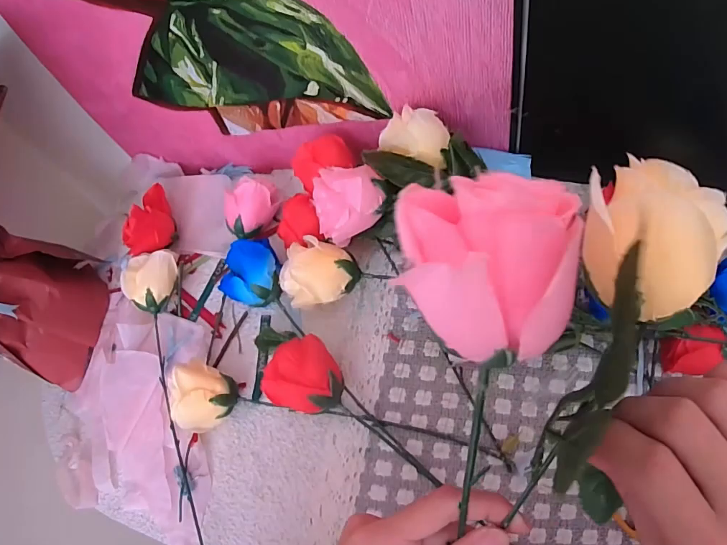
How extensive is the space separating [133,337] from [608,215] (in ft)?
1.40

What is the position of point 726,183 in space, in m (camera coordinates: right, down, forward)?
(0.356, -0.103, 0.327)

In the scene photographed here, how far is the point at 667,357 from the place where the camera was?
0.27 m

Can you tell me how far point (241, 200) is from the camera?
1.326 ft

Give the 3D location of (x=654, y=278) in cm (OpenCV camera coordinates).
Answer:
(9.2, 0.0, 12.0)

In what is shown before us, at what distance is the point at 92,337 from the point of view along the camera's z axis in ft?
1.44

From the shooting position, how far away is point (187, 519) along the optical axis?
1.069ft

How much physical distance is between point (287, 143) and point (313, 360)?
0.23m

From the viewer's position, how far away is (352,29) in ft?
0.93

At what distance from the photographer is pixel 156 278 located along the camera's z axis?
39.6 centimetres

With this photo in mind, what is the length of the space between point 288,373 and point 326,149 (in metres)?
0.18

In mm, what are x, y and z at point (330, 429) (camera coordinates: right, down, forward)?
(-29, 125, 340)

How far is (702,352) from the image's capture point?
256mm

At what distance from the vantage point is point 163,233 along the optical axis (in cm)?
42.1

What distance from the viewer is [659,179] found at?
11.7 centimetres

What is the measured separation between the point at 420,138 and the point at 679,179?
8.35 inches
